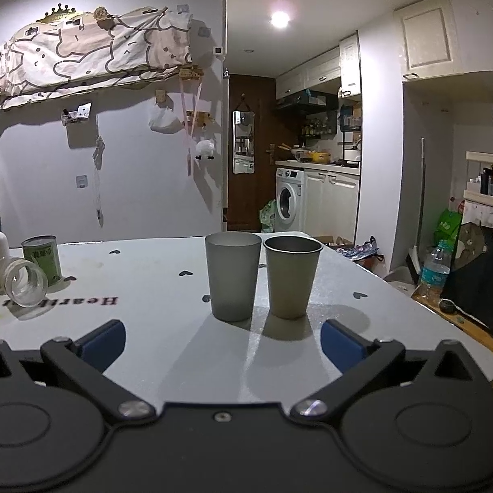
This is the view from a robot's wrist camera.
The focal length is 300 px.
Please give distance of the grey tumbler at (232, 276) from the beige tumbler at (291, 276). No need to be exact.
about 76 mm
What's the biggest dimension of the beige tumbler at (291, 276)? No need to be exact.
about 122 mm
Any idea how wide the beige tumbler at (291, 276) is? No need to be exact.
about 64 mm
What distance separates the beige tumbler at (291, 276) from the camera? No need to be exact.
about 384 mm
